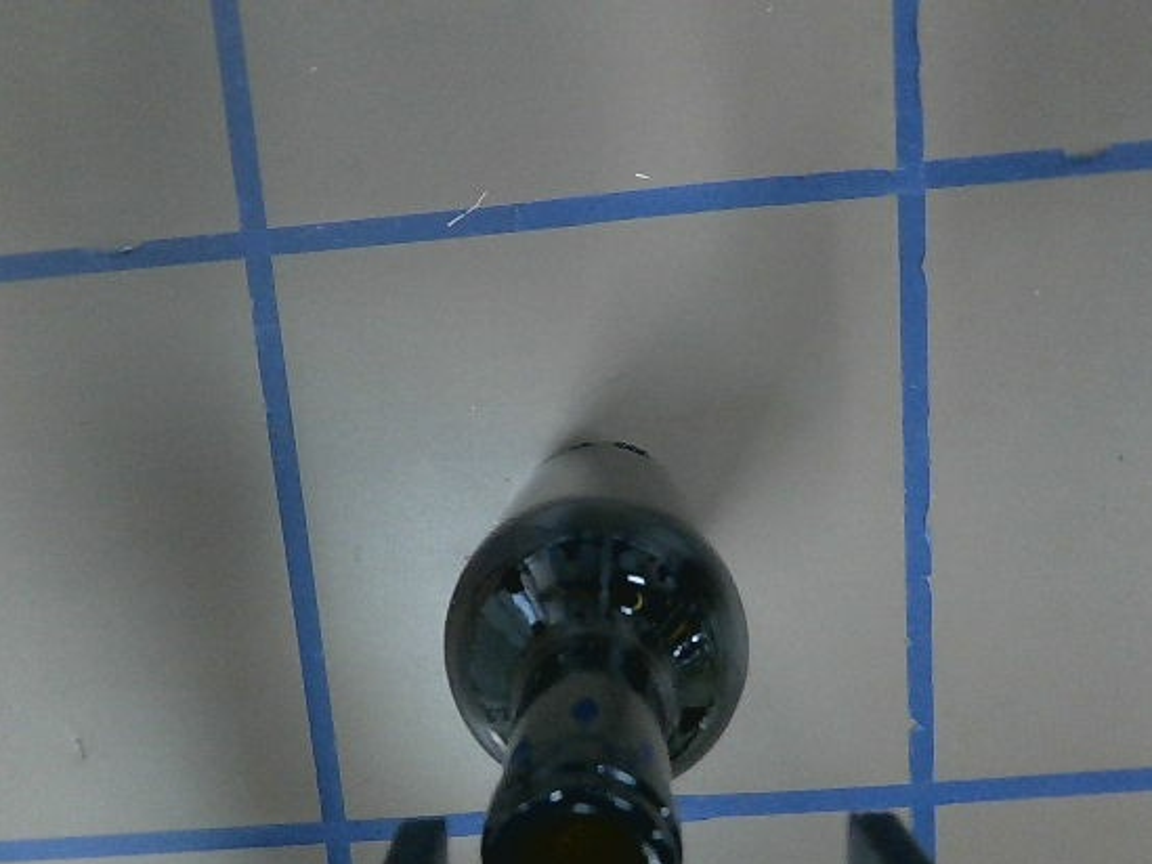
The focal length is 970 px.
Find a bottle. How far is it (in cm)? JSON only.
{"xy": [594, 644], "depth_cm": 19.7}
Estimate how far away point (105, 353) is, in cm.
37.2
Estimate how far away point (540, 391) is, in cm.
36.8
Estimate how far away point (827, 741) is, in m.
0.389
